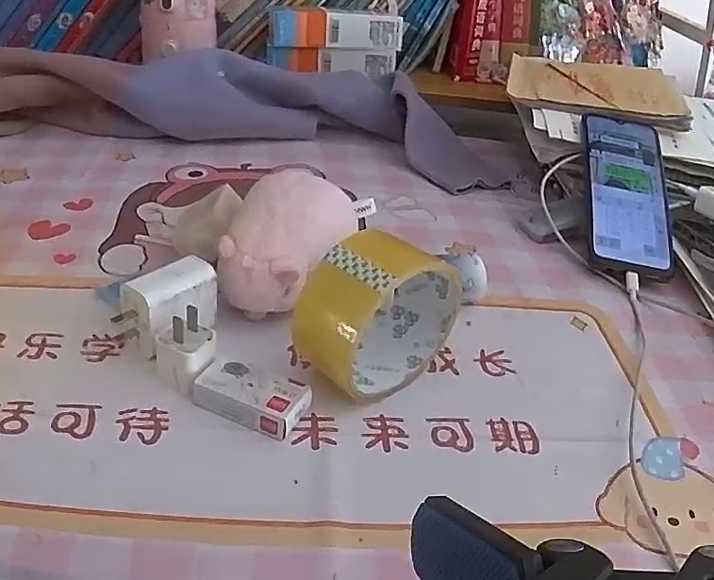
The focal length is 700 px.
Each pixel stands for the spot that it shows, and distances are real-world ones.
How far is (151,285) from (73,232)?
17.1 cm

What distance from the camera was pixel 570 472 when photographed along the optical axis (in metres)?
0.353

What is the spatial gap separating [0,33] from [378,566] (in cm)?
78.9

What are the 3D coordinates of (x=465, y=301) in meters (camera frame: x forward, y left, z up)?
(0.469, -0.073, -0.007)

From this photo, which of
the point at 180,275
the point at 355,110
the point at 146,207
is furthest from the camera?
the point at 355,110

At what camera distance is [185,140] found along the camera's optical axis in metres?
0.682

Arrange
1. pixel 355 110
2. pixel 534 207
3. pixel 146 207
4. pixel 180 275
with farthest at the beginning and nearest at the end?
1. pixel 355 110
2. pixel 534 207
3. pixel 146 207
4. pixel 180 275

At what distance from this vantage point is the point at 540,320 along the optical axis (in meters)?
0.475

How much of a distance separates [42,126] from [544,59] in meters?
0.552

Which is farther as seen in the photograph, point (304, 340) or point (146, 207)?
point (146, 207)

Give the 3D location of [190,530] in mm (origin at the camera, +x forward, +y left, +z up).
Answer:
(291, 71, -106)

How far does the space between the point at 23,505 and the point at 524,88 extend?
0.562m

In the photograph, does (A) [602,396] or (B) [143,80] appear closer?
(A) [602,396]

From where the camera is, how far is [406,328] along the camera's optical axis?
1.325ft

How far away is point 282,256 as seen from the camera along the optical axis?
0.406 meters

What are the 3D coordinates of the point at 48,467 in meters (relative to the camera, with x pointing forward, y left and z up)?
(0.308, 0.147, -0.086)

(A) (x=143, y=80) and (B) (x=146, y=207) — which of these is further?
(A) (x=143, y=80)

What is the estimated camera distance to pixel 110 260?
1.564 feet

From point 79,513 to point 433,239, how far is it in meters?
0.354

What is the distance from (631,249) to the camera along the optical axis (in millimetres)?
532

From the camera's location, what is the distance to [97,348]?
39.0cm

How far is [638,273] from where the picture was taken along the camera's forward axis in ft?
1.727

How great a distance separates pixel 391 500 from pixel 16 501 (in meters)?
0.177
